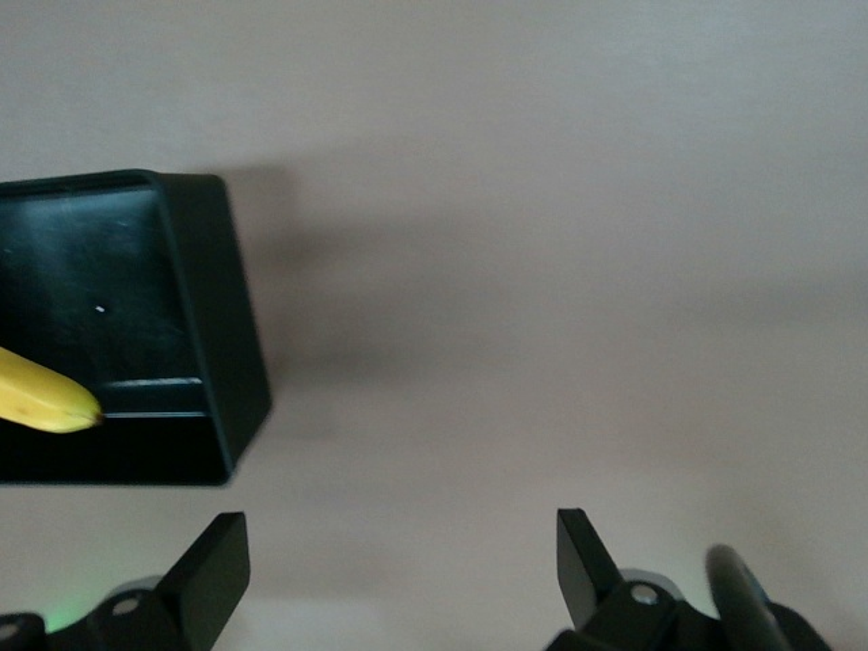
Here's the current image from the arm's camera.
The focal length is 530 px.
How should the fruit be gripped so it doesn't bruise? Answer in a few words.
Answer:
Gently, with light pressure
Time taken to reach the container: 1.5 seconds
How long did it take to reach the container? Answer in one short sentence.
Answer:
It took 1.5 seconds to reach the container.
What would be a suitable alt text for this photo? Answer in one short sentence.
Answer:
A banana lies in a black container on a pale surface, with dark gripper fingers below.
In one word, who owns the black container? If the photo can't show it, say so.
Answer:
Unknown
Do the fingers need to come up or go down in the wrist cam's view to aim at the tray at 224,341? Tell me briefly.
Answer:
Go up.
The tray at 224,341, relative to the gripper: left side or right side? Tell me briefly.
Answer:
It's left for the tray at 224,341.
